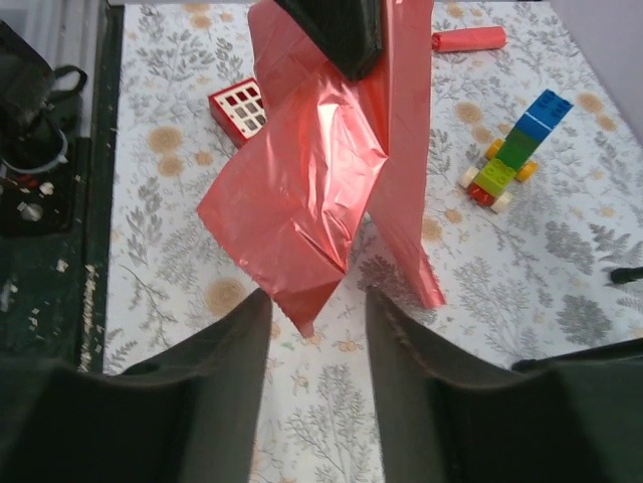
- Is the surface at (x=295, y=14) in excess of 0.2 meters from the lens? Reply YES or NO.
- NO
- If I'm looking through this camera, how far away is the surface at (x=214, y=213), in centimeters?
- 11.3 centimeters
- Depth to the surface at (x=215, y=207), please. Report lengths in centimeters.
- 11.3 centimeters
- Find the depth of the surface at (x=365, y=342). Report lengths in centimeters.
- 39.4 centimeters
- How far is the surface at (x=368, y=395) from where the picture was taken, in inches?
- 14.7 inches
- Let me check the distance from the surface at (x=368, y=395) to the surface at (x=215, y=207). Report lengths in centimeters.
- 31.0 centimeters
